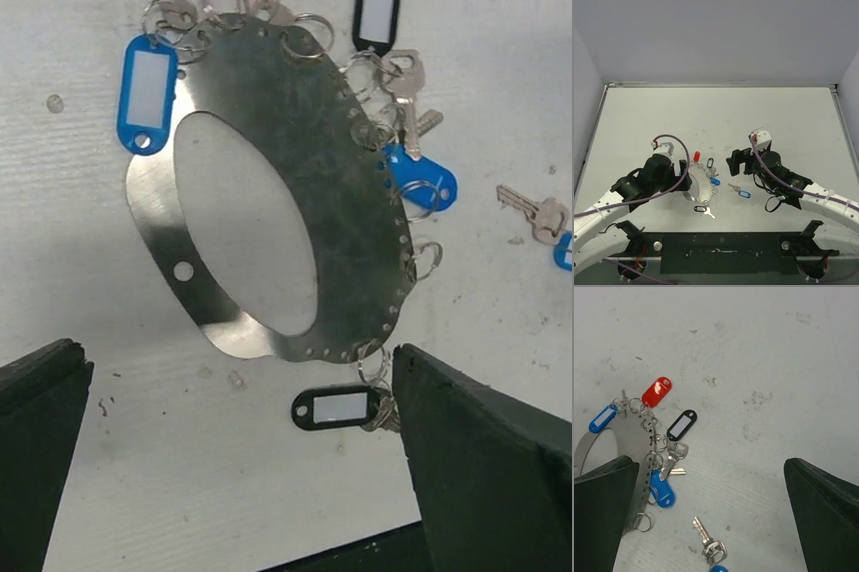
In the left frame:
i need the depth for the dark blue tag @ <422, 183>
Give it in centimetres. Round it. Depth: 26 centimetres.
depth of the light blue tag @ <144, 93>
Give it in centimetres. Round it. Approximately 21 centimetres.
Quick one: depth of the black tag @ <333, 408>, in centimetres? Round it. Depth: 27 centimetres.
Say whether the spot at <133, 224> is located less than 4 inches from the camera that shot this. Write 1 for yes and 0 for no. 0
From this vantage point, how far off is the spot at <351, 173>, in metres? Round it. 0.25 metres.
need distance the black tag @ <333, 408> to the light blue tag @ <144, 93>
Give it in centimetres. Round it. Somewhere around 17 centimetres.
